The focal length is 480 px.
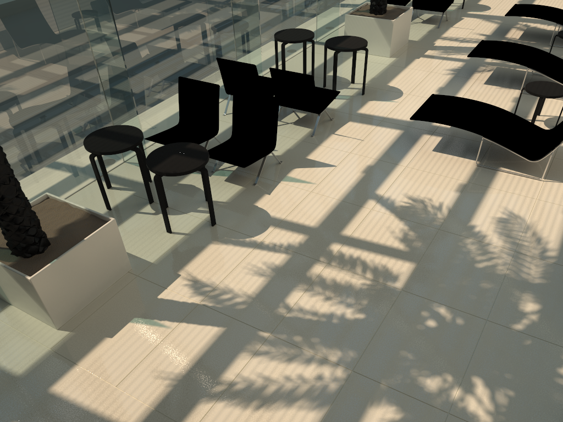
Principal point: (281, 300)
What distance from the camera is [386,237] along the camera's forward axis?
5326 millimetres

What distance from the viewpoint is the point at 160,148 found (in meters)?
5.37

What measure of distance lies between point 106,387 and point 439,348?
287 cm

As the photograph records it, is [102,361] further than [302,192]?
No

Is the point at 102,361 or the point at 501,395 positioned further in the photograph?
the point at 102,361

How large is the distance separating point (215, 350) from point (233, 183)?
2.80 m

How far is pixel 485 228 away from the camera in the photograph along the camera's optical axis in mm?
5378

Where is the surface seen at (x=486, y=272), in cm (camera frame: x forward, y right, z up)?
(487, 208, 28)

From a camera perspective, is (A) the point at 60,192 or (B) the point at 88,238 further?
(A) the point at 60,192

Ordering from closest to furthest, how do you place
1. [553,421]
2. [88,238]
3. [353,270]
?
[553,421], [88,238], [353,270]

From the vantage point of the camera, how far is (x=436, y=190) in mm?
5954

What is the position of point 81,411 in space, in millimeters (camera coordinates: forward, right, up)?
(3860, -1609, -895)

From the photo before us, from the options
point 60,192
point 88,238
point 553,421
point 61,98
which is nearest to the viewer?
point 553,421

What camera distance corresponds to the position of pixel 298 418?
374 centimetres

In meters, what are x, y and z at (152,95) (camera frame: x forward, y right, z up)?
(6.74, -1.82, 2.88)

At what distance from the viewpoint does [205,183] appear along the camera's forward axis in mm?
5182

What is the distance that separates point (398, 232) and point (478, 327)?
151cm

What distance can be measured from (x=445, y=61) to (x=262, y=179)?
5271mm

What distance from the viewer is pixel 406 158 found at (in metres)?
6.54

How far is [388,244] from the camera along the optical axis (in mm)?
5242

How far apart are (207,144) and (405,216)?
2.87 meters

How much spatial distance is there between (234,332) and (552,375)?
273 cm

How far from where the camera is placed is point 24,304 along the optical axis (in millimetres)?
4531
